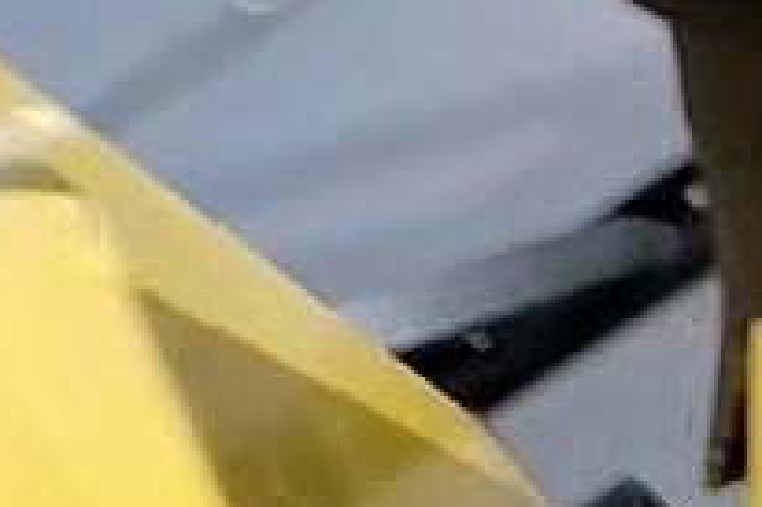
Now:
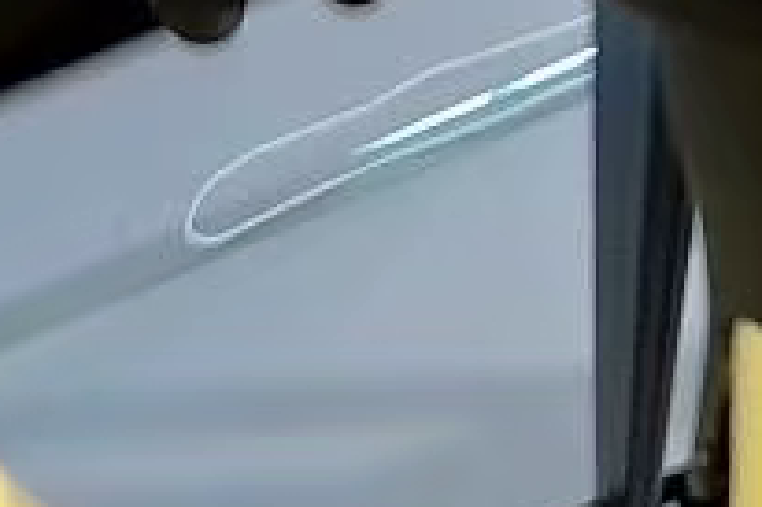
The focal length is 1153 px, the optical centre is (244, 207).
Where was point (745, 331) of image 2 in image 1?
on the gripper
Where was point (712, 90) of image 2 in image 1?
on the gripper
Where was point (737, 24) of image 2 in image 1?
on the gripper
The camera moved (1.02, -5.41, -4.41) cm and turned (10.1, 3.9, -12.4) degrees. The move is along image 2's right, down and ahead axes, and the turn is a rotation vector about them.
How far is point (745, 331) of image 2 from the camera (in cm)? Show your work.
Same point in image 1: it moves with the camera, so can't triangulate
Estimated depth ≈ 8.1 cm
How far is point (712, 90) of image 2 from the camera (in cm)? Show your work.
Same point in image 1: it moves with the camera, so can't triangulate
Estimated depth ≈ 6.7 cm
